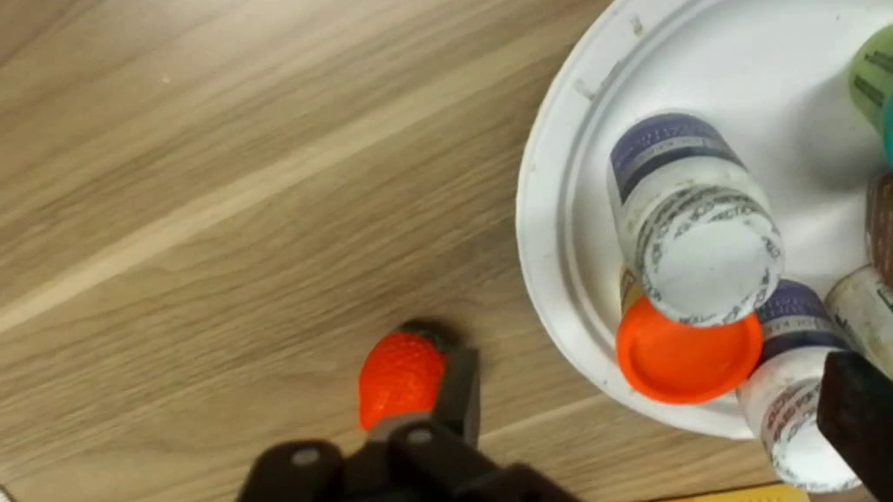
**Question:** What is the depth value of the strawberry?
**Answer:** 26.2 centimetres

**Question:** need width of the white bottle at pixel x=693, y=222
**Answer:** 4.3 centimetres

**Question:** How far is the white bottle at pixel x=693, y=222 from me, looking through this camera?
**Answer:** 16.9 centimetres

